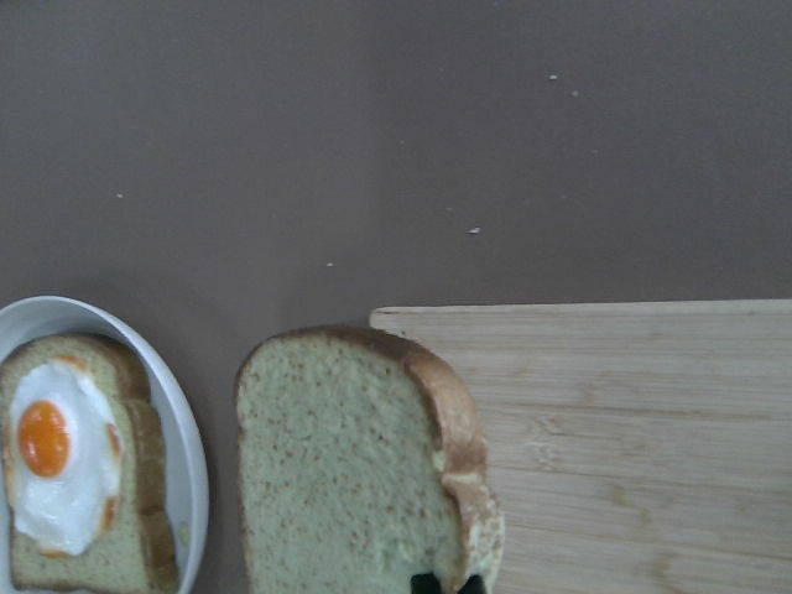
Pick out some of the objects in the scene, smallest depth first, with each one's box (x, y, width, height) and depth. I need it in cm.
- wooden cutting board: [371, 301, 421, 293]; 20.8 cm
- fried egg: [6, 356, 117, 200]; 30.2 cm
- white bowl: [0, 296, 209, 298]; 30.6 cm

